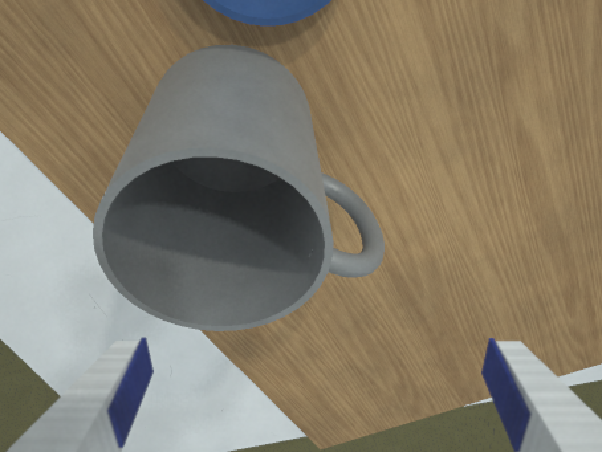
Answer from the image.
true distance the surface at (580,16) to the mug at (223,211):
19.3 centimeters
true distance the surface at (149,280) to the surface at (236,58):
10.0 centimeters
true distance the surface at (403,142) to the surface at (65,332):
26.3 centimeters
